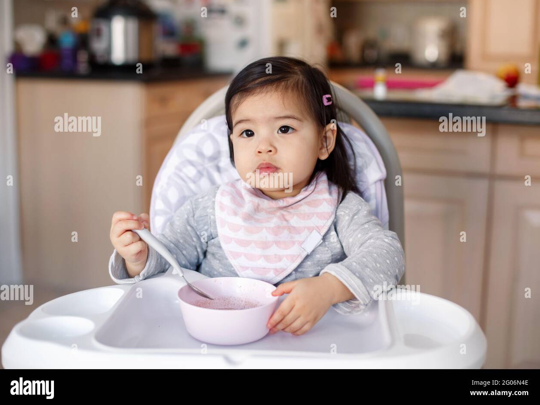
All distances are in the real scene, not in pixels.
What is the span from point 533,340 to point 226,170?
3.50ft

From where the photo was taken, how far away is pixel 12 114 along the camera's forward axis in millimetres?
2500

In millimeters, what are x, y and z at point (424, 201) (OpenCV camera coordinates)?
(434, -2, 1801)

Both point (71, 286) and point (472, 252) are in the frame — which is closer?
point (472, 252)

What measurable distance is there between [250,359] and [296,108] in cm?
44

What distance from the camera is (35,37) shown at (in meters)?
2.59

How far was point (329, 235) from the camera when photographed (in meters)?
1.02

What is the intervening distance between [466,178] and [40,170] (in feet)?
5.48

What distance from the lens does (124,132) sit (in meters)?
2.47

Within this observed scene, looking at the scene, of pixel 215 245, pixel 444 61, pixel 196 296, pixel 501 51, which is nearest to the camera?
pixel 196 296

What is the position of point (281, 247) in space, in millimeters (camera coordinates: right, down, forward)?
(18, 69, 991)

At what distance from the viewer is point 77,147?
2.50 meters

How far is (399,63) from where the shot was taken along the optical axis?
3.89 meters

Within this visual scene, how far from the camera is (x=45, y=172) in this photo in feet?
8.40

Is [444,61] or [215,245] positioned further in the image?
[444,61]

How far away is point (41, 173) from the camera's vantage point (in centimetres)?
257

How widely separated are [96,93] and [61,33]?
0.55 m

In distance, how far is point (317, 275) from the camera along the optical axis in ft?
3.36

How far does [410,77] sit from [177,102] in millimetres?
1695

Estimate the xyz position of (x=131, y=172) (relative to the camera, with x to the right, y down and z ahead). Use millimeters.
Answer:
(-542, -116, 2507)

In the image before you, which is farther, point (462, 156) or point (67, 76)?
point (67, 76)

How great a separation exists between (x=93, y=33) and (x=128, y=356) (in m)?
2.30

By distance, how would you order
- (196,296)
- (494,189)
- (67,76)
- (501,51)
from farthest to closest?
1. (501,51)
2. (67,76)
3. (494,189)
4. (196,296)
